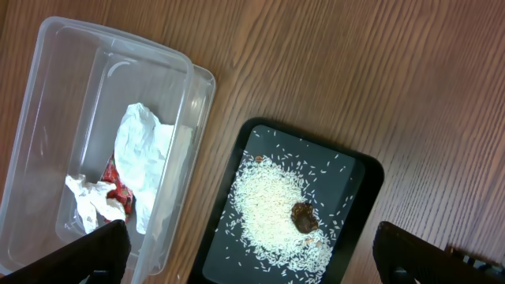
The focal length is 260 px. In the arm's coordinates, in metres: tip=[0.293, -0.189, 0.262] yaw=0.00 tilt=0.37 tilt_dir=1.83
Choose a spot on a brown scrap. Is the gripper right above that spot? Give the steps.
Brown scrap: pixel (304, 218)
Going straight down, the gripper lands at: (270, 151)
Error right in the picture ~ 0.048 m
Error up in the picture ~ -0.094 m
Picture right, in the arm's axes = (cos(yaw), sin(yaw)) = (cos(0.00), sin(0.00)) = (1.000, 0.000)
Picture up, in the arm's axes = (-sin(yaw), cos(yaw)) = (0.000, 1.000)
Move = error right * picture right + error up * picture up = 0.048 * (1.000, 0.000) + (-0.094) * (0.000, 1.000) = (0.048, -0.094) m
Target = tip + move = (0.293, -0.189) + (0.048, -0.094) = (0.341, -0.283) m
Distance to move = sqrt(0.048**2 + (-0.094)**2) = 0.106 m
Lined up (within 0.02 m)? 0.106 >= 0.02, so no
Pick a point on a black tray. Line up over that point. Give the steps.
Black tray: pixel (359, 177)
Going straight down, the gripper lands at: (270, 151)
Error right in the picture ~ 0.123 m
Error up in the picture ~ -0.035 m
Picture right, in the arm's axes = (cos(yaw), sin(yaw)) = (cos(0.00), sin(0.00)) = (1.000, 0.000)
Picture up, in the arm's axes = (-sin(yaw), cos(yaw)) = (0.000, 1.000)
Move = error right * picture right + error up * picture up = 0.123 * (1.000, 0.000) + (-0.035) * (0.000, 1.000) = (0.123, -0.035) m
Target = tip + move = (0.293, -0.189) + (0.123, -0.035) = (0.416, -0.224) m
Distance to move = sqrt(0.123**2 + (-0.035)**2) = 0.128 m
Lined up before moving (within 0.02 m)? 0.128 >= 0.02, so no
